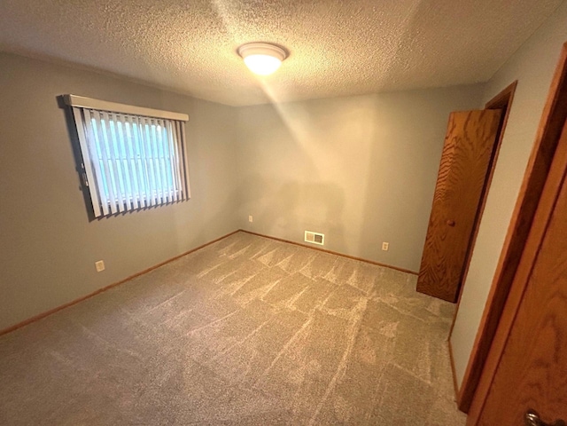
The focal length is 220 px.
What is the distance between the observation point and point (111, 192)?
2291 mm

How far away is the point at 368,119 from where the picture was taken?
2.74 meters

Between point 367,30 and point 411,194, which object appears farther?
point 411,194

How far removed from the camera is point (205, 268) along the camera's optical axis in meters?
2.90

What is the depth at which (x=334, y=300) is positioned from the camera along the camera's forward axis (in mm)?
2320

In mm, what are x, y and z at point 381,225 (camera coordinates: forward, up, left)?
(2945, -170, -1298)

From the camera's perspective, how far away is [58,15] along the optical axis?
3.81ft

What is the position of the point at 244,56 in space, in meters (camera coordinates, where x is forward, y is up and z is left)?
(1.55, 1.09, 0.27)

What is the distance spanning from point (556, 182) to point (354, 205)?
7.51ft

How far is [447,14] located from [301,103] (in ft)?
7.08

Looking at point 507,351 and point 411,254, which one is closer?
point 507,351

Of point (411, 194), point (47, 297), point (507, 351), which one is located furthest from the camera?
point (411, 194)

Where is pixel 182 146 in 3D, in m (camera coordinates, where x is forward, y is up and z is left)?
(2.94, 0.87, 1.34)

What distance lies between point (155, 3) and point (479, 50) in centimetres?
196

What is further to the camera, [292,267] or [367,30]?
[292,267]

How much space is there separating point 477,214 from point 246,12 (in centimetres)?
244

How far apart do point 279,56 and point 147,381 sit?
2.39 meters

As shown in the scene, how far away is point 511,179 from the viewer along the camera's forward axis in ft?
3.85

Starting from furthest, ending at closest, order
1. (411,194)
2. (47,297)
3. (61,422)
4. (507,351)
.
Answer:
(411,194)
(47,297)
(61,422)
(507,351)

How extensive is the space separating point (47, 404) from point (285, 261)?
235 centimetres

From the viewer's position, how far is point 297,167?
3.37 m

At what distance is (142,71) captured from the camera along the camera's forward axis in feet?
6.64

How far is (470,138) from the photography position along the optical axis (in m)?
1.95
